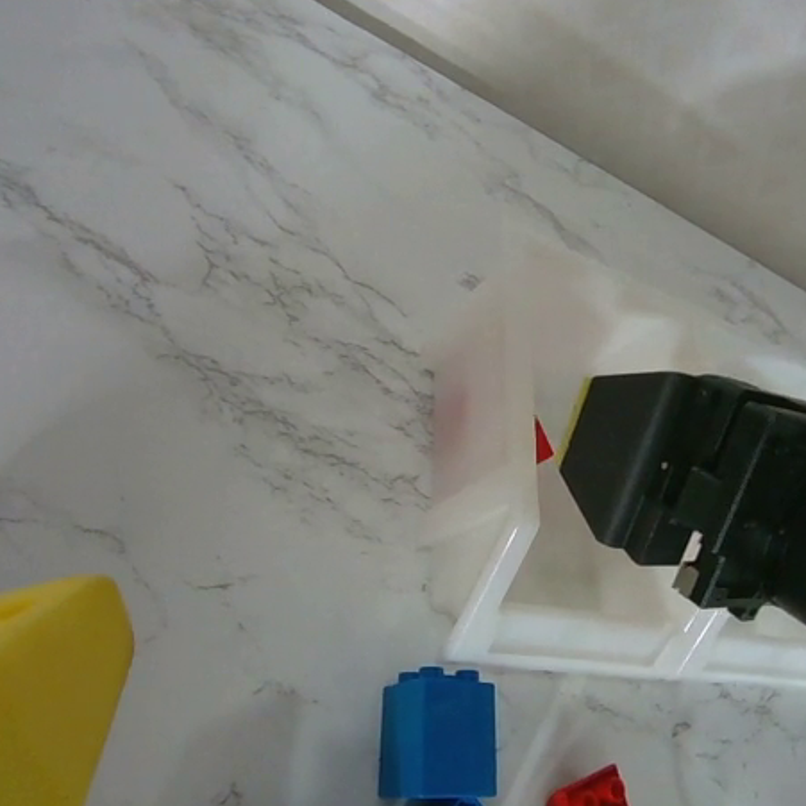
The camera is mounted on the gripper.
1. In the camera image, which way should you move to go from the blue brick at 436,724 toward the red lego at 588,805, left or right?
[A] left [B] right
B
2. If a detector's box for the blue brick at 436,724 landed squarely on the red lego at 588,805, is the box displaced to the right or left of where it belongs?
[A] left [B] right
B
